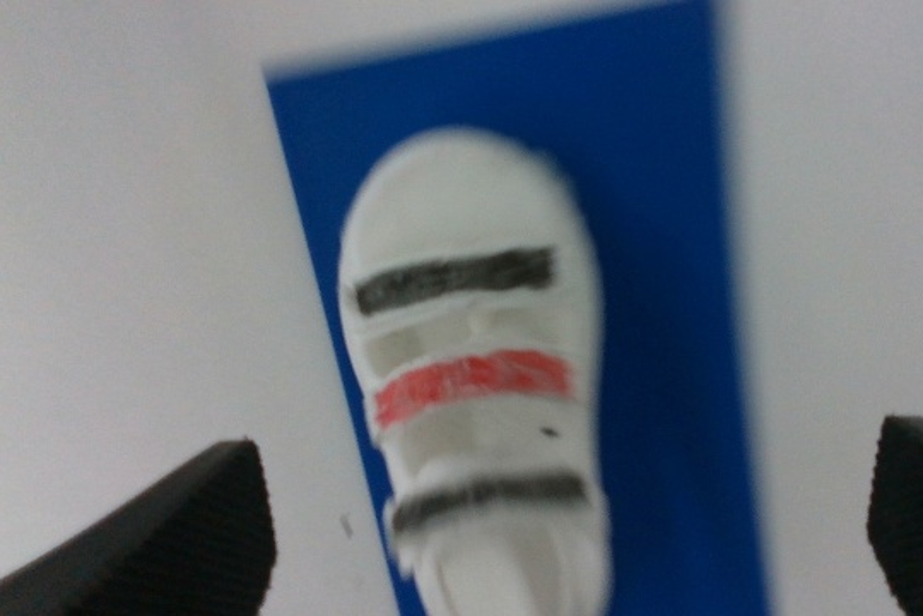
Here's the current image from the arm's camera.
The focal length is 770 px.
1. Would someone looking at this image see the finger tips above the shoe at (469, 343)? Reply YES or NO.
NO.
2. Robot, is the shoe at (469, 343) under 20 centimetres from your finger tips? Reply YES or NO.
YES.
